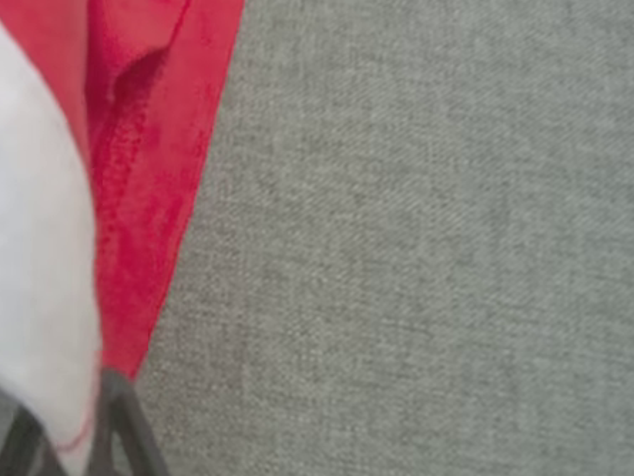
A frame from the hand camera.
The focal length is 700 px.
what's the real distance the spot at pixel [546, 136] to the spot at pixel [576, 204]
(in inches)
0.5 in
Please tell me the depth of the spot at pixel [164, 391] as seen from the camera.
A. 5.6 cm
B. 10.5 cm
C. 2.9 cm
B.
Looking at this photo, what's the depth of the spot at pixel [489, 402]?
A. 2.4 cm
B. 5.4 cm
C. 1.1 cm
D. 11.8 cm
D.
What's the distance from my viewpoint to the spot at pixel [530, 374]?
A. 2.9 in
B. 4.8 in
B.
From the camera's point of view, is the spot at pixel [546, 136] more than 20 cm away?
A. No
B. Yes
A.
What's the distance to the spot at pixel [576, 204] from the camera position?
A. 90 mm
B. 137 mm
B.
